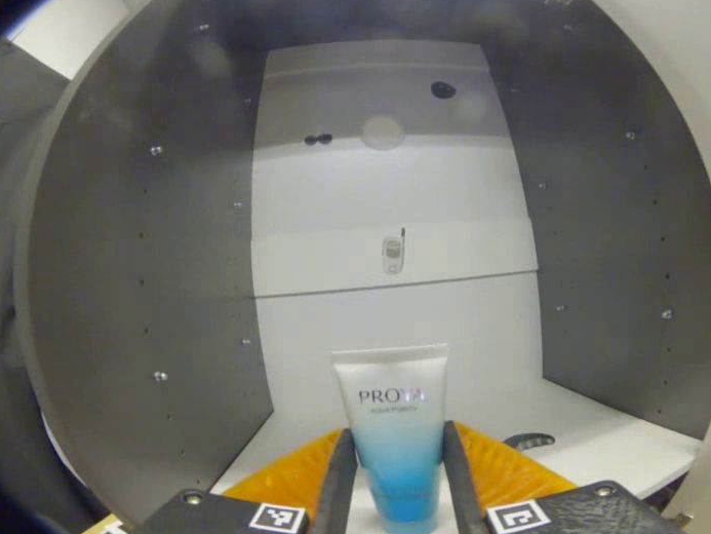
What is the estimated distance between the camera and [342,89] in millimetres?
439

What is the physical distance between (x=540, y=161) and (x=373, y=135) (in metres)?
0.229

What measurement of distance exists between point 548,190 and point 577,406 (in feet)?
0.945

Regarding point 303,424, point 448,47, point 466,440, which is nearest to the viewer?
point 466,440

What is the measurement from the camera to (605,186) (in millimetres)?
230

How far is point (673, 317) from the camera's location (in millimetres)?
155

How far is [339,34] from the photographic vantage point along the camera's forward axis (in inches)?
16.92

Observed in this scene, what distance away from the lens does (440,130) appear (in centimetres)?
42.3

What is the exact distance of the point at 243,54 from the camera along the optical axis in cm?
34.4

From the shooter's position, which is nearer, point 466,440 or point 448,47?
point 466,440

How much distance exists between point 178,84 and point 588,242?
16.54 inches

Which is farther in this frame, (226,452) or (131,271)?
(226,452)

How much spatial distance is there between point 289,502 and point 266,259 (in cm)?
35.7

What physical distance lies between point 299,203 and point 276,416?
1.023 feet

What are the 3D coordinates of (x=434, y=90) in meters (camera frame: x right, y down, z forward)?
(0.115, -0.314, 0.433)

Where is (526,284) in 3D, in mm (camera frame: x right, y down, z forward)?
(225, 27, 390)

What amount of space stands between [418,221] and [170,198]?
291mm

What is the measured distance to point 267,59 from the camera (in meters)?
0.455

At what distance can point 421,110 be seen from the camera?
1.407 ft

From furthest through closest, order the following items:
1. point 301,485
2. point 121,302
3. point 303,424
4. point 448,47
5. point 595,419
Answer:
1. point 448,47
2. point 303,424
3. point 595,419
4. point 121,302
5. point 301,485

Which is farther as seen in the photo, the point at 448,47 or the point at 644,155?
the point at 448,47

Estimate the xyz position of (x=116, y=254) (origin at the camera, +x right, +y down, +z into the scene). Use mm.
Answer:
(-142, -8, 156)

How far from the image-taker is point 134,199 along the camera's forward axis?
0.175 m
